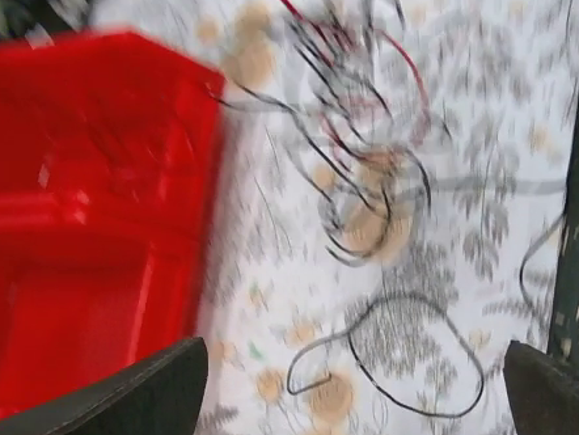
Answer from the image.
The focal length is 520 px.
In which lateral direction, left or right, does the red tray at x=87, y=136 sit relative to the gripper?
Left, as far as I can tell.
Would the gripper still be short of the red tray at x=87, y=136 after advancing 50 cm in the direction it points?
Nope.
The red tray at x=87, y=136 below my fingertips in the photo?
Nope.
